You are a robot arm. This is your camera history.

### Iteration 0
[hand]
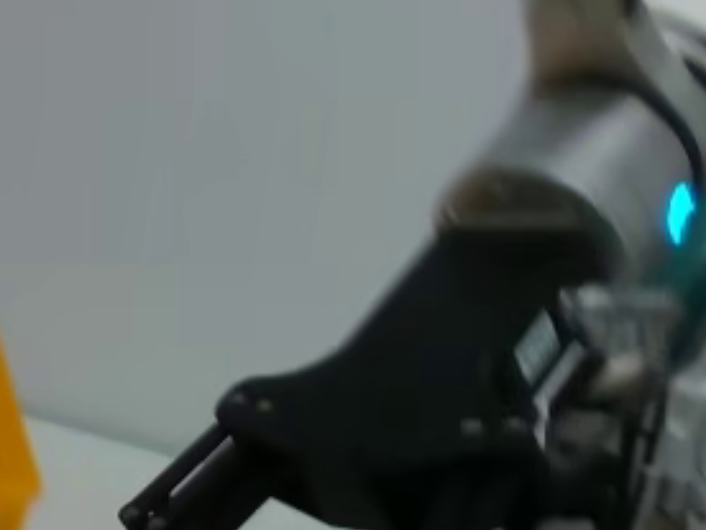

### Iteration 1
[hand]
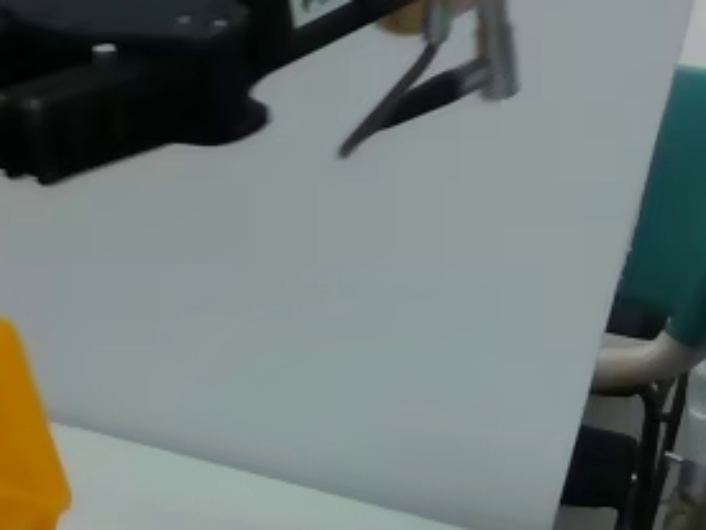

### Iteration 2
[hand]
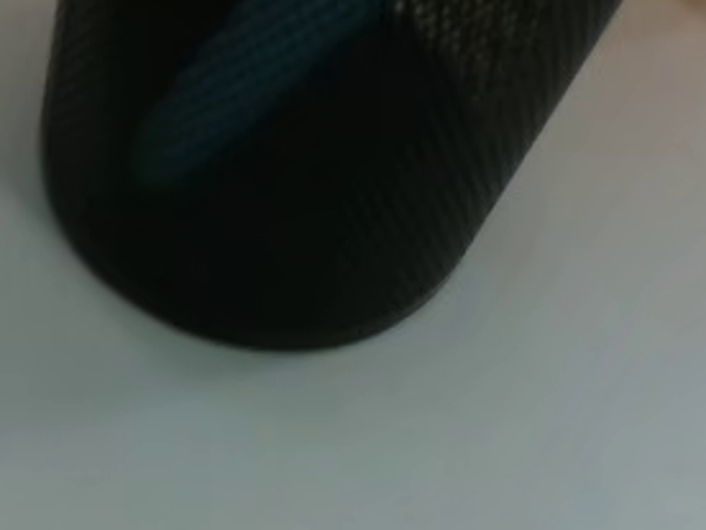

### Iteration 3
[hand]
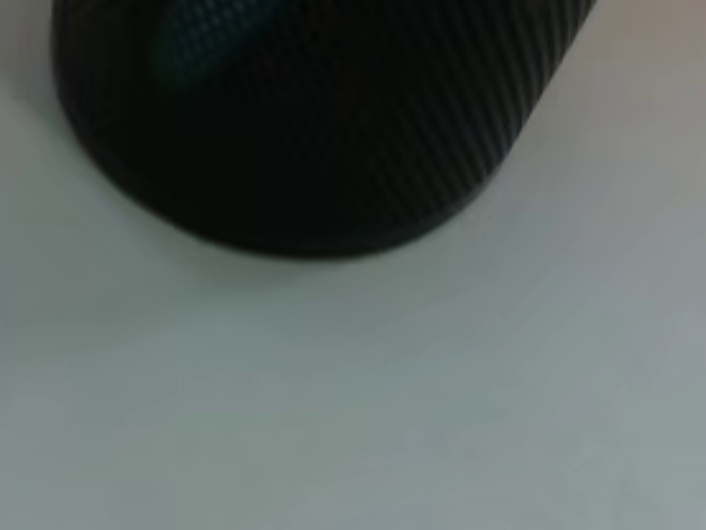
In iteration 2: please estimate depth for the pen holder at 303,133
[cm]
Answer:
22.8 cm
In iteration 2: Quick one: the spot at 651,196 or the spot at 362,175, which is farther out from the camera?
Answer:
The spot at 651,196
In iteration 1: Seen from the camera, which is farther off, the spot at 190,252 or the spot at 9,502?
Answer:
The spot at 190,252
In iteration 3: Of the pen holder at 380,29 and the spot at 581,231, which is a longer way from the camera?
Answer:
The spot at 581,231
